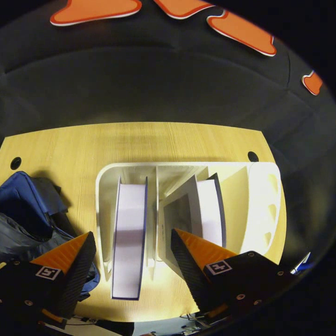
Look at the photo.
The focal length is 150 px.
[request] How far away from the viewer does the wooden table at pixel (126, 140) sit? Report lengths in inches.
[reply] About 16.6 inches
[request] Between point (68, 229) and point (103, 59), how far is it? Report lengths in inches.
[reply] About 16.0 inches
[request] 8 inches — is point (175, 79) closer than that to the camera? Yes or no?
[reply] No
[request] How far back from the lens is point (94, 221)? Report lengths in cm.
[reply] About 31.0 centimeters
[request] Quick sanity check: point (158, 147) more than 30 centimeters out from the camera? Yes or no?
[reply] Yes
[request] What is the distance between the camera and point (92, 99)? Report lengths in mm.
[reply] About 291 millimeters
